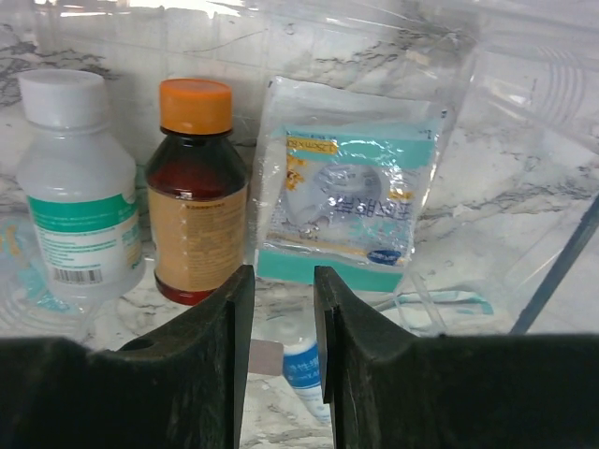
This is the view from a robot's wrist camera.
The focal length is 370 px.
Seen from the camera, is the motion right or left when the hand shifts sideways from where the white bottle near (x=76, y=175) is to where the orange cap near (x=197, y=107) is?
right
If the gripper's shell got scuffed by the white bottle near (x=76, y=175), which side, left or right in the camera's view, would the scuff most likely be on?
left
